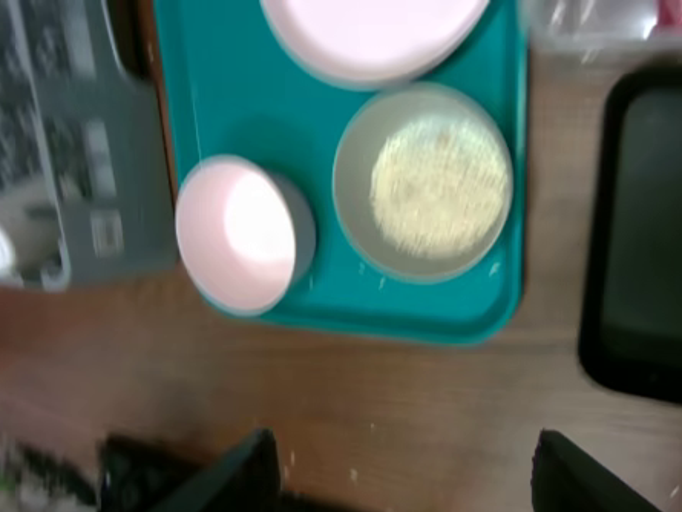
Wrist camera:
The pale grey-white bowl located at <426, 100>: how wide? Approx. 122 mm
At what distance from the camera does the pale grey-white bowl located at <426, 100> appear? Approx. 313 mm
